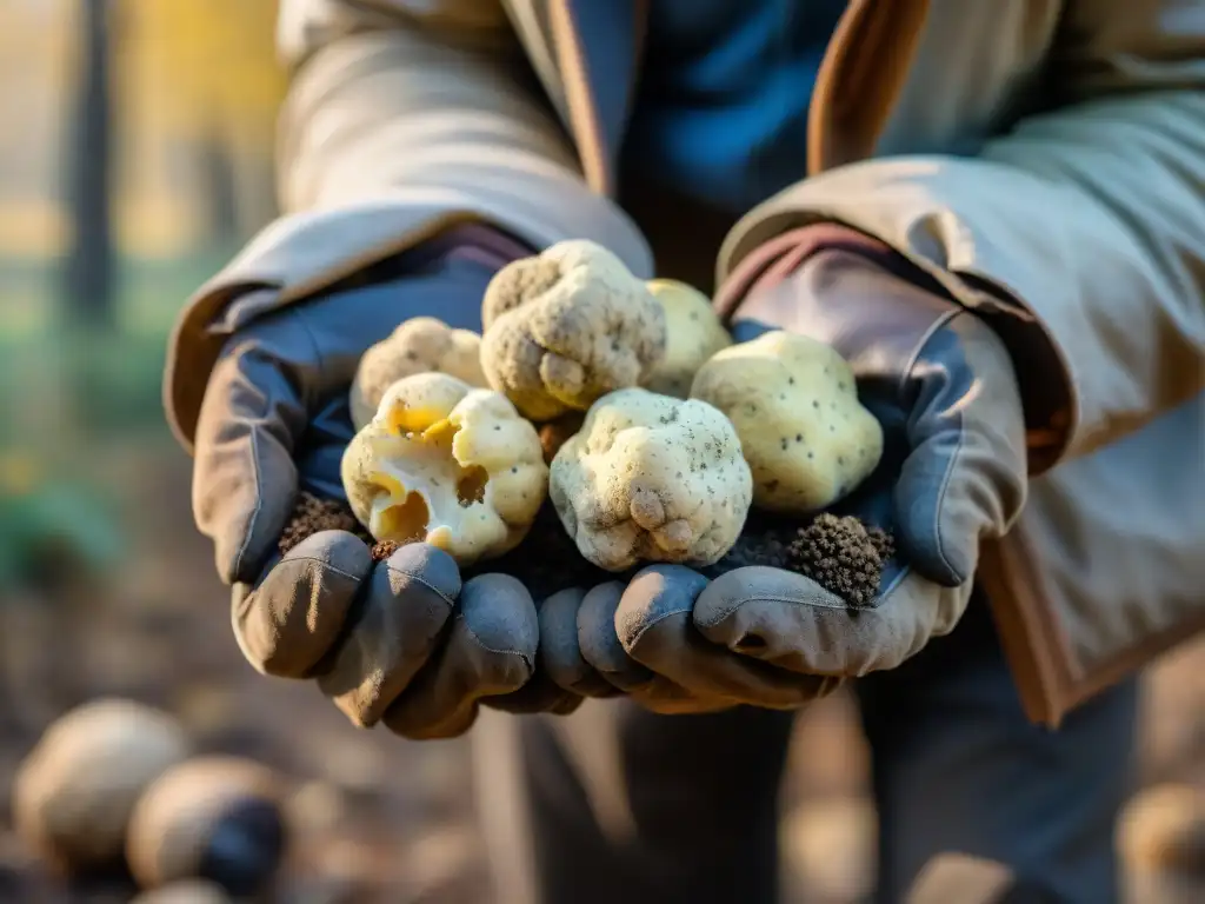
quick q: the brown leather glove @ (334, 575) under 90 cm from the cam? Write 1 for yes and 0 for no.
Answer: 1
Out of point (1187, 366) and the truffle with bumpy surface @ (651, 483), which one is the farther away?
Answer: It would be point (1187, 366).
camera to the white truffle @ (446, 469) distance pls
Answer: About 57.4 cm.
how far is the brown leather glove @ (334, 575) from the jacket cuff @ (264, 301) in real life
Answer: approx 13.5 cm
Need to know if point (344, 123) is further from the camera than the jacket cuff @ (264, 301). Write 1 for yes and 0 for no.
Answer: 1
